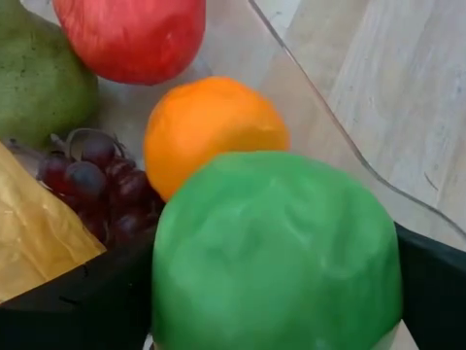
To be horizontally centred in the wrist-camera photo, does the red apple need to move right or left?
right
Could you check whether the gripper is right or left of the green pear in this image?
right
Gripper should back off from the green pear. Down or up in the image?
down
Which vertical direction, in this photo, should the gripper move to close the distance between itself and the red apple?
up
